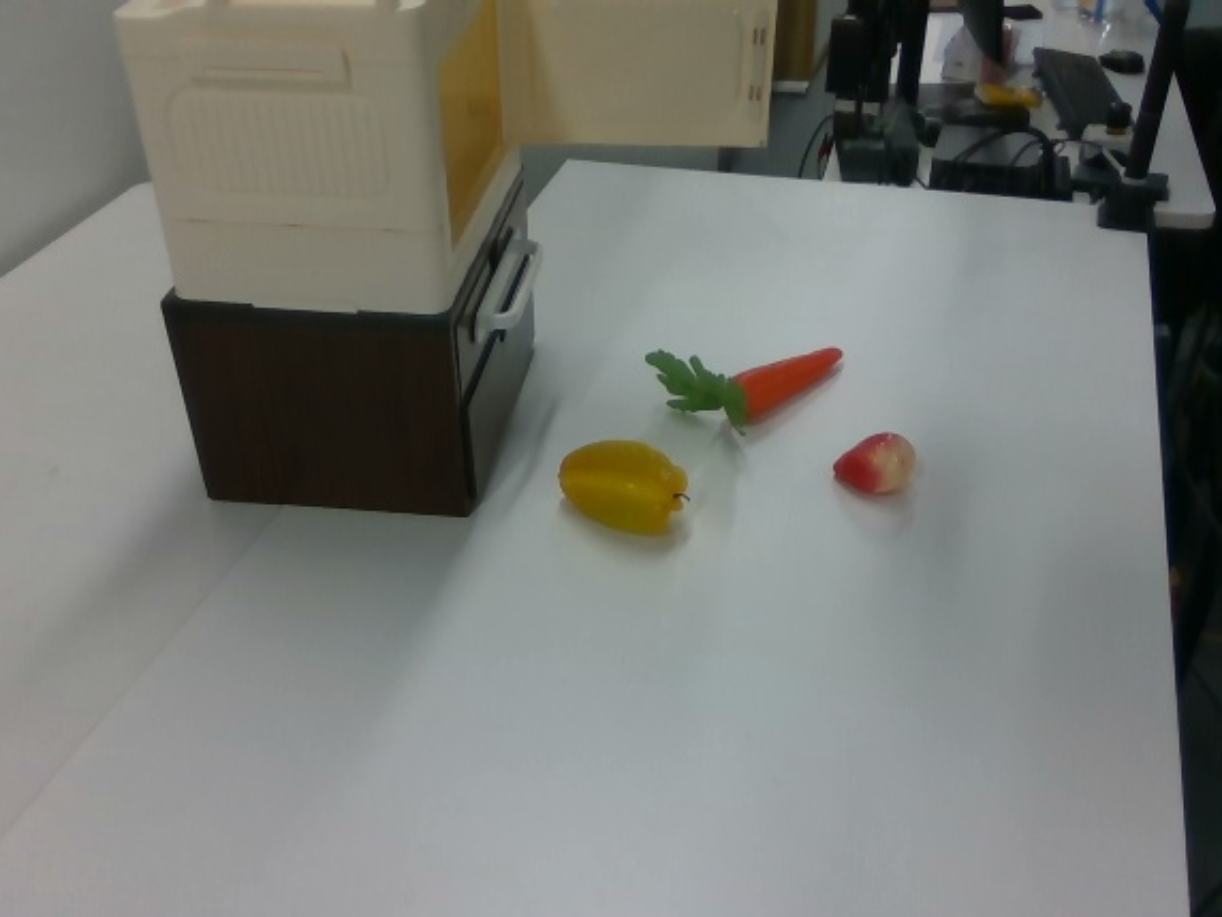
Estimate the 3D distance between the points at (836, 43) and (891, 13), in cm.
8.1
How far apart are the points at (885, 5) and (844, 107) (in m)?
0.090
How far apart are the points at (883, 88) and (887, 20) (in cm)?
10.1
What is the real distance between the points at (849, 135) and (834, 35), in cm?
8.9
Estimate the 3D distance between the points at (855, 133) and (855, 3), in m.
0.104
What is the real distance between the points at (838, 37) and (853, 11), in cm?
3.4
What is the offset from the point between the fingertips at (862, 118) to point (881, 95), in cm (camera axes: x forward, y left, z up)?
2.5, -2.3, 2.9
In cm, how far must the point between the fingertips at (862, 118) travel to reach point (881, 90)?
4.5
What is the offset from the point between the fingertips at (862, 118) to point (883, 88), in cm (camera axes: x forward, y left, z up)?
2.1, -2.4, 3.3
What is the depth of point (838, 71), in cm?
107.8
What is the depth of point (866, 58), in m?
1.070
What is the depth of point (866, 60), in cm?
107.0
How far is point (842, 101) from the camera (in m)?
1.082
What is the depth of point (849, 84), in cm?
105.7
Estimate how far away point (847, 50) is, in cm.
104.9
